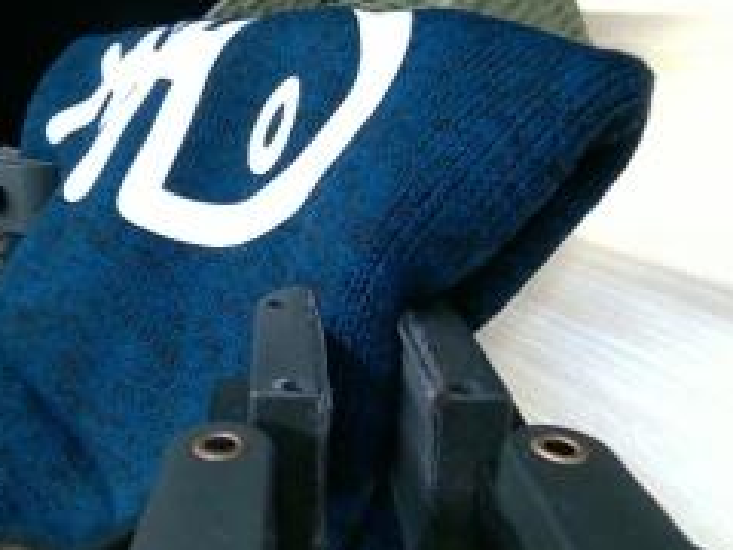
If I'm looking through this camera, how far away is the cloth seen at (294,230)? Roughly 119 mm.
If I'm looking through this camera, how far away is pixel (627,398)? Roughly 298 mm.
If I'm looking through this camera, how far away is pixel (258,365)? Roughly 78 mm.
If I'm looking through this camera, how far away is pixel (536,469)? Roughly 68 mm.
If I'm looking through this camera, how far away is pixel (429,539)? Roughly 79 mm.
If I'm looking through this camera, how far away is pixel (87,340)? Roughly 160 mm.
